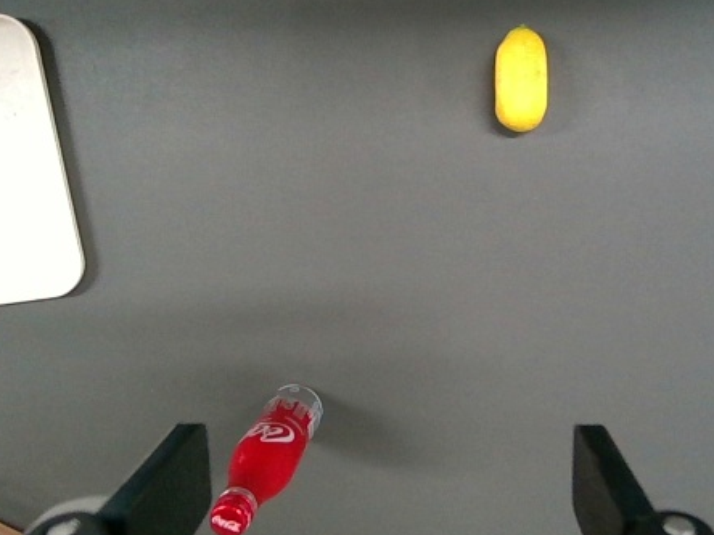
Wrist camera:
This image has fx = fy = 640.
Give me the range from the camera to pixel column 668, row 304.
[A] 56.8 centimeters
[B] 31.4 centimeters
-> [A] 56.8 centimeters
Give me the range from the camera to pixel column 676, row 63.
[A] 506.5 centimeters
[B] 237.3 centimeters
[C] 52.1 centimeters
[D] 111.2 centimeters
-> [C] 52.1 centimeters
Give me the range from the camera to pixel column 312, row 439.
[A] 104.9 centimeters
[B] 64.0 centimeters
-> [B] 64.0 centimeters
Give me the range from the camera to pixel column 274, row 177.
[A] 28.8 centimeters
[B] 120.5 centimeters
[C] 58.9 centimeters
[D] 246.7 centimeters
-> [C] 58.9 centimeters
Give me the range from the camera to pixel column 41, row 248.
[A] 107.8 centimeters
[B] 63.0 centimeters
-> [B] 63.0 centimeters
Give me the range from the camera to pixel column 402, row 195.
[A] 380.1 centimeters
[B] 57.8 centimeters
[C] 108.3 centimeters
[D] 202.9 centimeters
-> [B] 57.8 centimeters
